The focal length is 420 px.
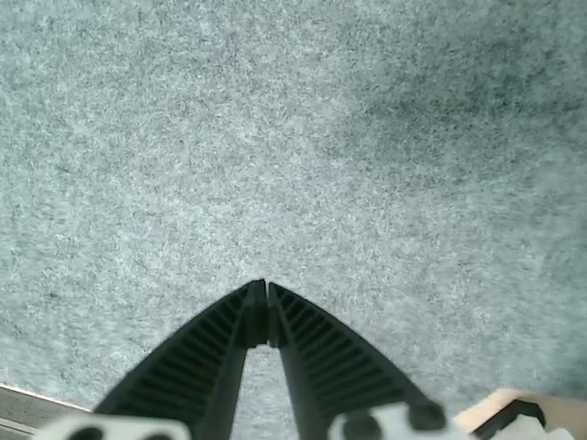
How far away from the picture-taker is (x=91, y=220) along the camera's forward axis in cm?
24.7

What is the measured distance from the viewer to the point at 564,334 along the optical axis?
22.3 centimetres

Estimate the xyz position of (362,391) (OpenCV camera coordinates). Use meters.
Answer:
(0.014, 0.034, 0.084)

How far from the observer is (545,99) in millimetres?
199

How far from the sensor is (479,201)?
0.702ft

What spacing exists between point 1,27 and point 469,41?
244 millimetres

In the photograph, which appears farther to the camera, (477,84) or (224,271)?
(224,271)

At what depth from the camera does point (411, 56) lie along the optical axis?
202 millimetres

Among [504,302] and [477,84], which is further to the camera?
[504,302]

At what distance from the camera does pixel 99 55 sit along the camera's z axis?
0.22m

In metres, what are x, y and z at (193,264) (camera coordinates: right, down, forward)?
(-0.058, 0.026, 0.245)

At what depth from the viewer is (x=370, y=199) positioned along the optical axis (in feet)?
0.73

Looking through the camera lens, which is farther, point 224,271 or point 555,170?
point 224,271

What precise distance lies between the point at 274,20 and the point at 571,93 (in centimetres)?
14.5

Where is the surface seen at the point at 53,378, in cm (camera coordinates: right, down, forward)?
(-16.0, 10.5, 27.9)

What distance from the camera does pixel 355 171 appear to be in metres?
0.22

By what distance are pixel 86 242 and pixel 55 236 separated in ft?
0.07

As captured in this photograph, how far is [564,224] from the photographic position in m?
0.21

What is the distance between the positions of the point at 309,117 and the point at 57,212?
159 millimetres

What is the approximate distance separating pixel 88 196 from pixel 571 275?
26.6 centimetres

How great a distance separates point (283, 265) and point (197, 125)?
90mm
